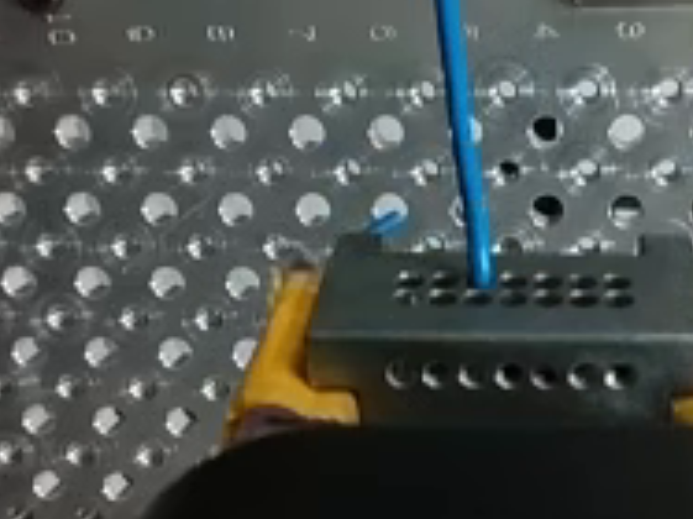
Which is more close to camera, the surface at x=465, y=342 or the surface at x=276, y=42? the surface at x=465, y=342
distance camera the surface at x=231, y=257
(Unit: inches) A rough figure will do. Say it as you would aloud. twelve inches
Checking: how far is the surface at x=50, y=365 from my camera right now, in inches? A rough figure will do. Say it as you would aloud. thirteen inches
How far away from the viewer does the surface at x=120, y=487 sit, in inches? A rough figure will do. Say it as you would aloud. thirteen inches
